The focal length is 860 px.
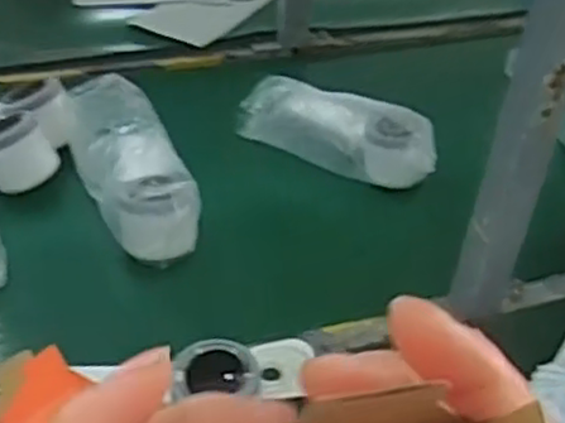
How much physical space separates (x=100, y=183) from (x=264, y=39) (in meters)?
0.339

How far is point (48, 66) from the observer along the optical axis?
35.94 inches

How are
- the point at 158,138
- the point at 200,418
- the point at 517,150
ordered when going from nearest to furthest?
the point at 200,418
the point at 517,150
the point at 158,138

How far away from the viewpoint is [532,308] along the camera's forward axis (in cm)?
68.2

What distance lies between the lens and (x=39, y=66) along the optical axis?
0.913 meters

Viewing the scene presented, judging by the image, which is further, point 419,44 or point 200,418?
point 419,44

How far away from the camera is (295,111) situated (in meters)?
0.801

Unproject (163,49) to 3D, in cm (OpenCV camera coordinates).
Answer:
(-12.9, -17.5, 93.7)

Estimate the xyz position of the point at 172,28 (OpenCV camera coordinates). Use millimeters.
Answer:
(-123, -205, 966)

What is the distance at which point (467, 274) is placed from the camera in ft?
2.107

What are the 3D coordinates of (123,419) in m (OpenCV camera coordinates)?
(-0.033, 0.043, 0.175)

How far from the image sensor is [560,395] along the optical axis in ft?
1.993

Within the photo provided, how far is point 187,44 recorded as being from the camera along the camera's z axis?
94.2 centimetres

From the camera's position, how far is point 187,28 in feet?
3.151

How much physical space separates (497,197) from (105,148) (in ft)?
1.047

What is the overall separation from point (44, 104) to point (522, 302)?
0.449 metres

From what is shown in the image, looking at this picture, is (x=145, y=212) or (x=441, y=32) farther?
(x=441, y=32)

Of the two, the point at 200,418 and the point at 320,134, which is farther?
the point at 320,134

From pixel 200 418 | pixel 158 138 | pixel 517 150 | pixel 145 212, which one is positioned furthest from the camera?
pixel 158 138

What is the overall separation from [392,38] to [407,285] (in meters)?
0.319

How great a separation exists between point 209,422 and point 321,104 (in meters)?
0.626

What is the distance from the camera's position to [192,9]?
996mm

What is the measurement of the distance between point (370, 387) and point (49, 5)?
2.965 ft
